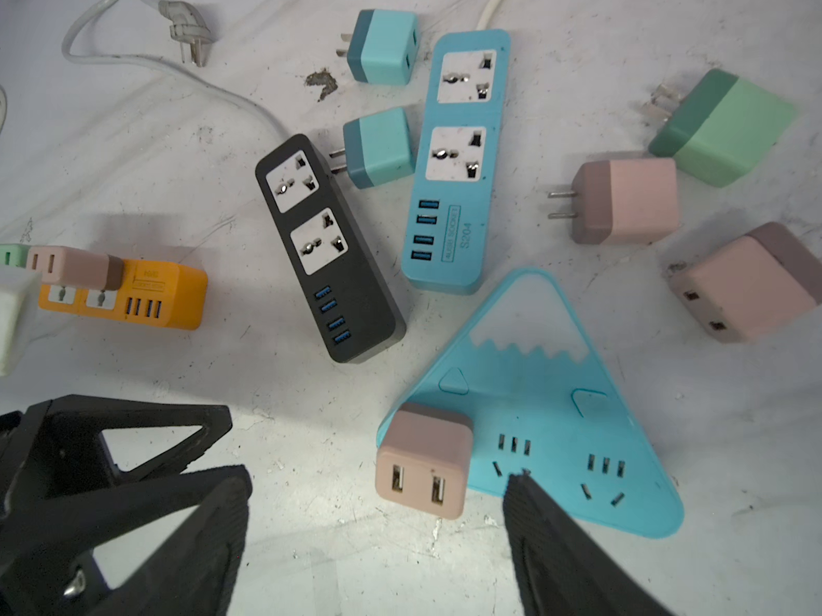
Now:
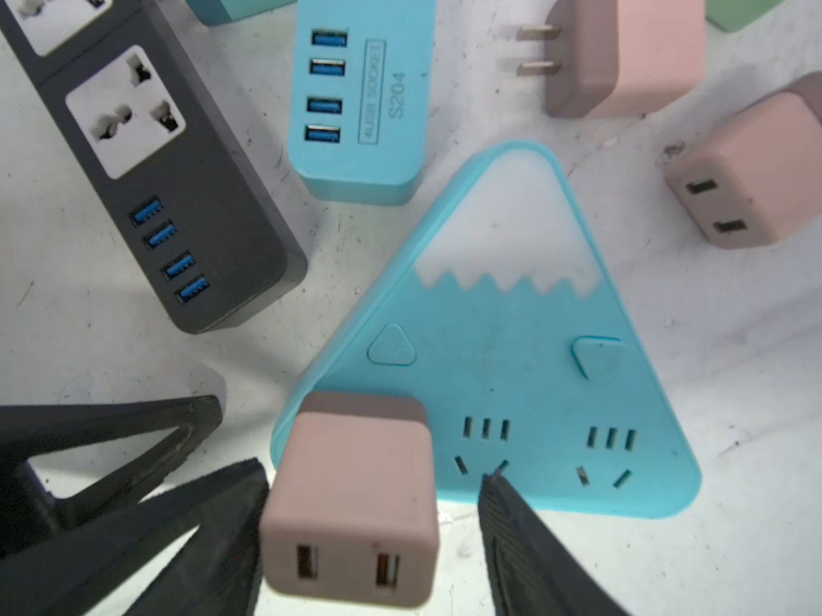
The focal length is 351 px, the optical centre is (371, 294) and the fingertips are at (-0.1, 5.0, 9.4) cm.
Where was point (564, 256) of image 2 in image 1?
[563, 337]
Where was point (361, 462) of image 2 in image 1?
[429, 437]
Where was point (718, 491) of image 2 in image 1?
[735, 547]
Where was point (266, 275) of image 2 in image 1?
[382, 333]
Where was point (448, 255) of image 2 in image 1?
[489, 330]
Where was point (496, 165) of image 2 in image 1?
[518, 281]
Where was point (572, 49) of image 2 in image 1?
[583, 206]
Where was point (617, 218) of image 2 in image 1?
[631, 313]
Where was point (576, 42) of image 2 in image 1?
[584, 203]
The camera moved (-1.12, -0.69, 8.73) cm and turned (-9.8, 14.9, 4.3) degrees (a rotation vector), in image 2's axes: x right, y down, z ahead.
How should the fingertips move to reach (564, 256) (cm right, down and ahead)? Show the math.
Match in image 1: (563, 337)
Lens distortion: small
Corrected for the turn = (563, 337) rotated by (9.8, -14.9, -4.3) degrees = (457, 265)
Parallax in x = 457 - 564 = -107 px
Pixels from centre = 457 - 371 = 86 px
Depth = (focal length × move right - pixels from centre × move ahead) / parallax = (351 × (-1.12) - 86 × 8.73) / (-107) = (-393.12 - 750.78) / (-107) = -1143.9 / (-107) = 10.7 cm
Right of the camera = (x - centre x) × depth / focal length = (564 - 371) × 10.7 / 351 = 5.9 cm
Down from the camera = (y - centre y) × depth / focal length = (256 - 294) × 10.7 / 351 = -1.2 cm
Offset = (right, down, depth) - fingertips = (5.9, -1.2, 10.7) - (-0.1, 5.0, 9.4) = (6.0, -6.2, 1.3) cm
Between the fingers? no
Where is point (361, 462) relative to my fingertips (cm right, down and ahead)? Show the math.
Match in image 1: (429, 437)
Lens distortion: small
Corrected for the turn = (429, 437) rotated by (9.8, -14.9, -4.3) degrees = (344, 368)
Parallax in y = 368 - 462 = -94 px
Pixels from centre = 368 - 294 = 74 px
Depth = (focal length × move down - pixels from centre × move ahead) / parallax = (351 × (-0.69) - 74 × 8.73) / (-94) = (-242.19 - 646.02) / (-94) = -888.21 / (-94) = 9.4 cm
Right of the camera ≈ -0.3 cm
Down from the camera ≈ 4.2 cm
Offset = (right, down, depth) - fingertips = (-0.3, 4.2, 9.4) - (-0.1, 5.0, 9.4) = (-0.2, -0.8, 0.0) cm
Between the fingers? yes
